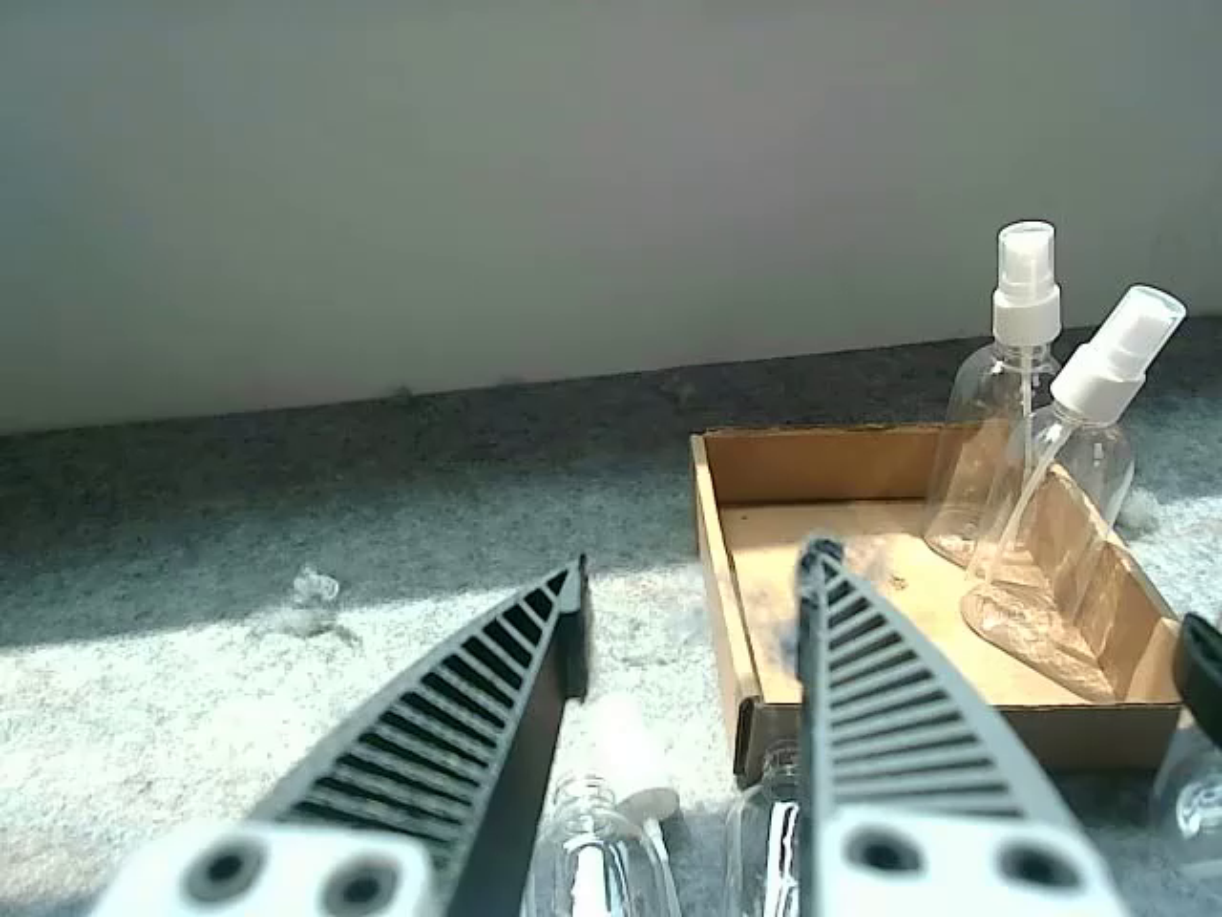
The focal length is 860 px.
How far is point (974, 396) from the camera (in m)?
0.338
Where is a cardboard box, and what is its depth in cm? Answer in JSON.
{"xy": [770, 486], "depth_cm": 40.0}
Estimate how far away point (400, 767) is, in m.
0.092
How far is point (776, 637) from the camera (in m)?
0.343
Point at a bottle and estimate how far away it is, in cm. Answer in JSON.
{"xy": [1003, 381], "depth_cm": 32.7}
